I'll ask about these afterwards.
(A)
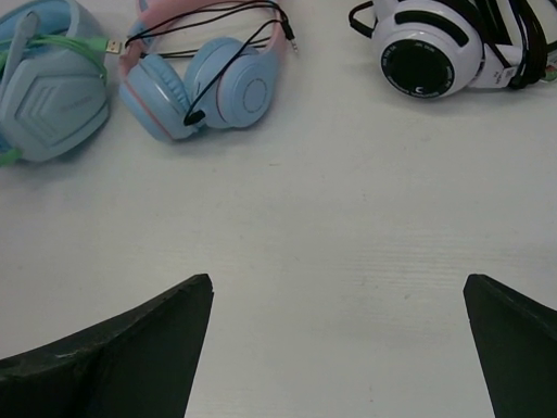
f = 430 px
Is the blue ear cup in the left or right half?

Left.

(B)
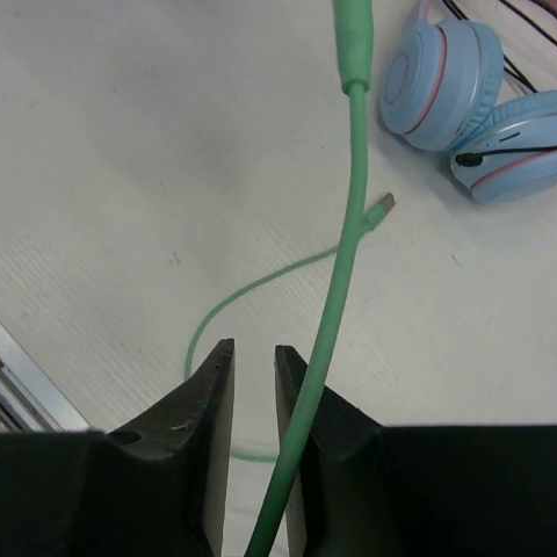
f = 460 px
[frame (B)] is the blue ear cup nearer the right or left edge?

Right.

